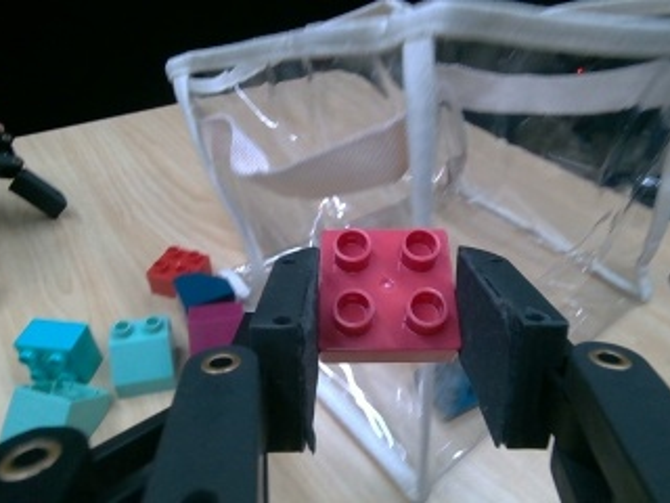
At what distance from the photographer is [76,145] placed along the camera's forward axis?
482 mm

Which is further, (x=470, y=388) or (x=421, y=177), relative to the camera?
(x=470, y=388)

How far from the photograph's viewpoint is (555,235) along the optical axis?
1.257 ft

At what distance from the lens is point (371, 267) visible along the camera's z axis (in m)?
0.11

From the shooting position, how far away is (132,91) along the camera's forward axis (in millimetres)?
1311

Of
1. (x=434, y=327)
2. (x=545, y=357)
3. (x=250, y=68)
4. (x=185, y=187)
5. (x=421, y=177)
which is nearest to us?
(x=545, y=357)

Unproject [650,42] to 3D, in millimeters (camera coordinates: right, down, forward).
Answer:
(108, -72, 151)

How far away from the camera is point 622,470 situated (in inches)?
1.95

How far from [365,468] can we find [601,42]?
21.3cm

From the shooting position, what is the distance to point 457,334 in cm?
9.6

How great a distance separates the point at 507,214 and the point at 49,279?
0.37 meters

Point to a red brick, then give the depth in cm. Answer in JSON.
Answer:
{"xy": [386, 294], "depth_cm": 10.3}

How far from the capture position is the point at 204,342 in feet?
0.86

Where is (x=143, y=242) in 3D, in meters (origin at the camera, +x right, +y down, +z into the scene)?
(-0.151, -0.007, 0.364)

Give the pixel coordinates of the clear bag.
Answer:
(495, 137)

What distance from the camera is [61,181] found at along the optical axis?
428 mm

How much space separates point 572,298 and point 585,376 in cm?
30.7

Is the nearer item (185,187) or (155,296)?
(155,296)

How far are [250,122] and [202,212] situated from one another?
0.510 ft
